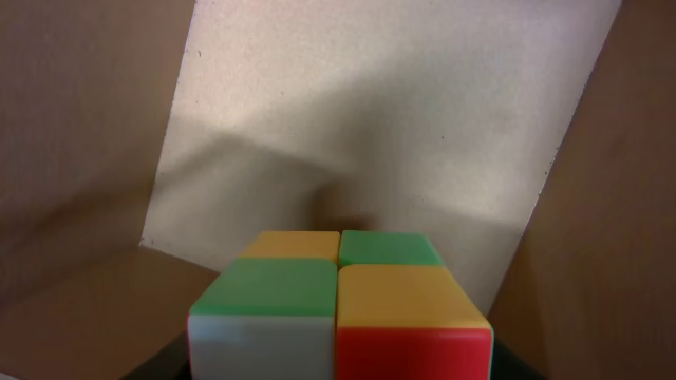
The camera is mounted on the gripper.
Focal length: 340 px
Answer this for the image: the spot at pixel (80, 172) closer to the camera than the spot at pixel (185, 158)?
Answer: Yep
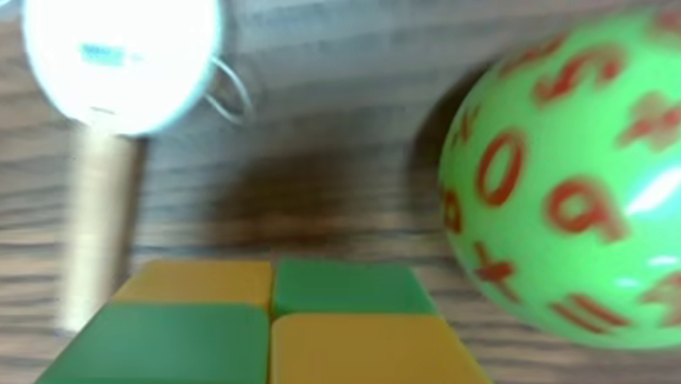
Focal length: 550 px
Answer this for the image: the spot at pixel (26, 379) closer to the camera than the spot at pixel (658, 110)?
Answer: Nope
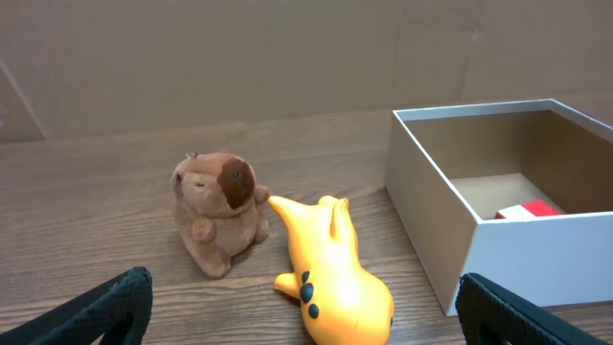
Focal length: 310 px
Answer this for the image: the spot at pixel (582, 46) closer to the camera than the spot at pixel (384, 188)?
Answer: Nope
